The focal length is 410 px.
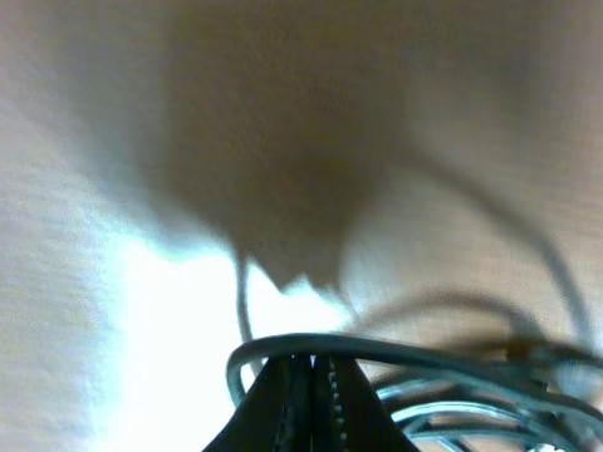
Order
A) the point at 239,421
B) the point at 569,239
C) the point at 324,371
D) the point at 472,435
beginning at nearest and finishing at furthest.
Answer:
the point at 239,421 < the point at 324,371 < the point at 569,239 < the point at 472,435

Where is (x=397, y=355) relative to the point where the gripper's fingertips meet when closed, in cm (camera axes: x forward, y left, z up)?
(2.4, -2.7, -0.4)

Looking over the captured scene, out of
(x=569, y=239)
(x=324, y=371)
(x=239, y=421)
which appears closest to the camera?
(x=239, y=421)

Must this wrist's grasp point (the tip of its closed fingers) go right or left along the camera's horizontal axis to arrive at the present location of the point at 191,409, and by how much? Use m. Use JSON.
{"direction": "left", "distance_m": 0.035}

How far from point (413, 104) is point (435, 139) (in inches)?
0.40

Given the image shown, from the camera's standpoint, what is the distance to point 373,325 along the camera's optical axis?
0.381 feet

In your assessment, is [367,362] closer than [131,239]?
No

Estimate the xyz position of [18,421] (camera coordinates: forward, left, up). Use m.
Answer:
(0.120, 0.083, -0.057)

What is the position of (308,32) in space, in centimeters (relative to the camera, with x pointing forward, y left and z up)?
(8.4, -0.1, 4.0)

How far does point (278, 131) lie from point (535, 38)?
6.0cm

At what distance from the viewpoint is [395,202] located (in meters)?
0.10

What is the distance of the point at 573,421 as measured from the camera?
13.9cm

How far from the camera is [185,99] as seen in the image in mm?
88

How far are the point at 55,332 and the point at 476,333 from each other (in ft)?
0.39

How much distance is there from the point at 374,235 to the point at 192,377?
0.07 m

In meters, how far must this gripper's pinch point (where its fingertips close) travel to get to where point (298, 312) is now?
0.02

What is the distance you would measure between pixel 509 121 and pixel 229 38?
0.07 metres

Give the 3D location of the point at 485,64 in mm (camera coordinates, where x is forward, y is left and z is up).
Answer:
(90, -41, 36)

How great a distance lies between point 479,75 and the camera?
0.09m

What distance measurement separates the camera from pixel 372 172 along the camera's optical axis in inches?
3.84

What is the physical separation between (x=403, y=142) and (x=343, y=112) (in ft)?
0.05

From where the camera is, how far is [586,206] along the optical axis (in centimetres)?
10.6

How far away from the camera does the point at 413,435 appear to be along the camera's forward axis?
0.432 ft

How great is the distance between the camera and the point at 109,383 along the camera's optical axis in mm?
117

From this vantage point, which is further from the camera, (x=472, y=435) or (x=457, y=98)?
(x=472, y=435)

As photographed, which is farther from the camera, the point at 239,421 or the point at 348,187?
the point at 348,187

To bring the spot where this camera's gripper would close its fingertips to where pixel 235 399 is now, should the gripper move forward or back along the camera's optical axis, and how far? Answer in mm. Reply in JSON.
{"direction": "forward", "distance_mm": 28}
